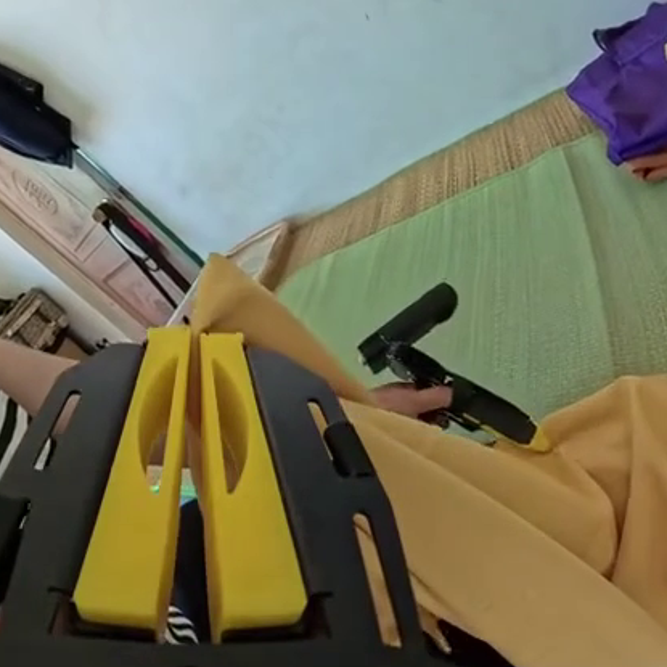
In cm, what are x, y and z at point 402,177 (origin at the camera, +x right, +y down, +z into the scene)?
(22.8, -47.1, 137.4)

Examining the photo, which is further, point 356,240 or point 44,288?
point 44,288

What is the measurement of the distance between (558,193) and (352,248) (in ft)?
1.948

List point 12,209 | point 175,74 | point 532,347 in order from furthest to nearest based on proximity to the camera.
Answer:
point 12,209 → point 175,74 → point 532,347

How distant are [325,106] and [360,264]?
1.707 ft

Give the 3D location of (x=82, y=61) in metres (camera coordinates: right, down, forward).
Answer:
(-0.833, -1.010, 1.286)

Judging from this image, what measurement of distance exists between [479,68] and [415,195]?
15.56 inches

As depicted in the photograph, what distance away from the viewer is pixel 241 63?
1235mm

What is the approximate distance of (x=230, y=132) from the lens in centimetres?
144.9

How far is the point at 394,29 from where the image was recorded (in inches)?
42.25

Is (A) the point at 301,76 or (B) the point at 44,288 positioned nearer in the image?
(A) the point at 301,76

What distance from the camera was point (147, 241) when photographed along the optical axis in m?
1.917

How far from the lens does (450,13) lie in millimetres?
1005

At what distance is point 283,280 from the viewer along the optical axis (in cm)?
146.3

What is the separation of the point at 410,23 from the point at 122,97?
102.7 cm

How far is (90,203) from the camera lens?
1.900m

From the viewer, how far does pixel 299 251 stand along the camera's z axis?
1.530 metres

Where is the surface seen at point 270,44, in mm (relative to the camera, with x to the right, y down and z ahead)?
(-132, -842, 1171)

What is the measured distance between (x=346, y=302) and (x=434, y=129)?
2.003 ft

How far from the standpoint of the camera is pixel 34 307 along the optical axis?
8.590 ft

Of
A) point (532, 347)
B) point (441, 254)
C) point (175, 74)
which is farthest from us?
point (175, 74)

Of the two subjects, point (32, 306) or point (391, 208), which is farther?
point (32, 306)

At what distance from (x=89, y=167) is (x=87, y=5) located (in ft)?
2.500
